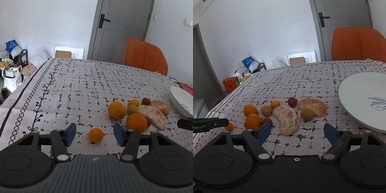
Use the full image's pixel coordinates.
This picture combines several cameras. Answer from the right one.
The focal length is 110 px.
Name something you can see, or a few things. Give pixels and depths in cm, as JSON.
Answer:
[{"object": "peeled segment", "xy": [287, 118], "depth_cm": 22.6}]

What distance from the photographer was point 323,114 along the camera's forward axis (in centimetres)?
22.3

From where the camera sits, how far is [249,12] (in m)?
1.451

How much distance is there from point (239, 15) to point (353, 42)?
202.3 centimetres

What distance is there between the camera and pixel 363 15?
3.295ft

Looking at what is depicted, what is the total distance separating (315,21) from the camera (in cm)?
131.4

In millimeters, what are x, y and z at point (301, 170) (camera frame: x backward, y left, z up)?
(-46, -5, -37)

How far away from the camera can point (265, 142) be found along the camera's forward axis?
207 mm

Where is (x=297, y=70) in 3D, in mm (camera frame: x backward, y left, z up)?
(-475, -35, 112)

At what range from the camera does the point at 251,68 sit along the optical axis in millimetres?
1865

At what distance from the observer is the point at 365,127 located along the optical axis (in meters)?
0.167

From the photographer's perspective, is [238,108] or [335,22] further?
[335,22]

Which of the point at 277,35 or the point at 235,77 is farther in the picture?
the point at 235,77

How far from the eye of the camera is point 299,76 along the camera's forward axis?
0.410 meters

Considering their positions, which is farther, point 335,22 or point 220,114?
point 335,22

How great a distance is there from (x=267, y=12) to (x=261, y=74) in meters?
1.532

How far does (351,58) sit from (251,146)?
75.4cm

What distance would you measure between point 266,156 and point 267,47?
1.995 m
